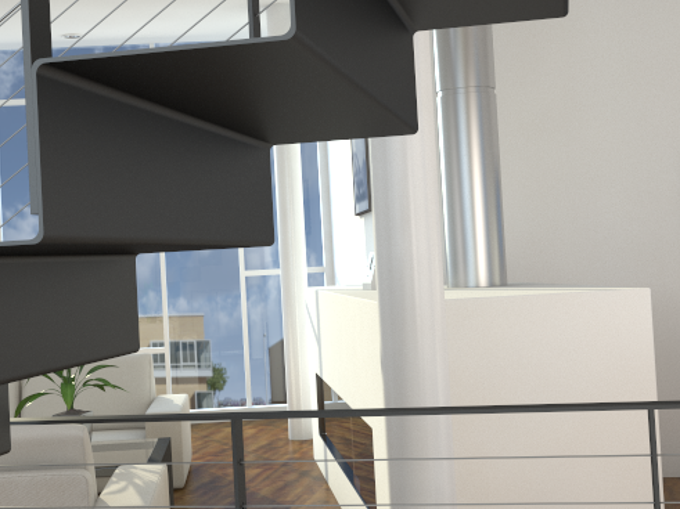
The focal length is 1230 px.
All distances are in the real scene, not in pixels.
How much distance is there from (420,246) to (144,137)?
1.32 meters

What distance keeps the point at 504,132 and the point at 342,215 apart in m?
1.94

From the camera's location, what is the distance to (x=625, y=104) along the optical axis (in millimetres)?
5183

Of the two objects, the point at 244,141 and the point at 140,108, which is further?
the point at 244,141

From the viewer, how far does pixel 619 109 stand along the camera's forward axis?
204 inches

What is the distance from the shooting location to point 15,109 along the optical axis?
25.0ft

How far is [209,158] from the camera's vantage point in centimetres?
167

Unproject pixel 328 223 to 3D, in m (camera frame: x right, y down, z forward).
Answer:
(-0.07, -0.20, 7.76)

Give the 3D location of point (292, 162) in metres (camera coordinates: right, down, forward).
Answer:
(-0.26, -0.51, 6.74)

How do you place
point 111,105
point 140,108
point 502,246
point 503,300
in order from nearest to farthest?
point 111,105 → point 140,108 → point 503,300 → point 502,246

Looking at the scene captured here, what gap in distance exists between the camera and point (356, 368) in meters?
4.04

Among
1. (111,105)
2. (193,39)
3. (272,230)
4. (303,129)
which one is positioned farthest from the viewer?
(193,39)

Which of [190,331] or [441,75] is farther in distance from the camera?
[190,331]

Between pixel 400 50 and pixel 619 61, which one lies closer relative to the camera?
pixel 400 50

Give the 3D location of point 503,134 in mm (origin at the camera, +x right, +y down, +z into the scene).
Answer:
(696, -513, 5274)

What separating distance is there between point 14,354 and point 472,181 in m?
3.01

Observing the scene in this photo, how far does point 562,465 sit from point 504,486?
6.7 inches

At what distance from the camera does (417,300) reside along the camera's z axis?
2.65m

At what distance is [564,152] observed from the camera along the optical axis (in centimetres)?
523

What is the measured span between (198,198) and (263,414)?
61 centimetres

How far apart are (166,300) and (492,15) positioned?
235 inches

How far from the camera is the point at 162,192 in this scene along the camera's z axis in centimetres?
146

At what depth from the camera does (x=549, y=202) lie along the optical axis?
17.2 feet
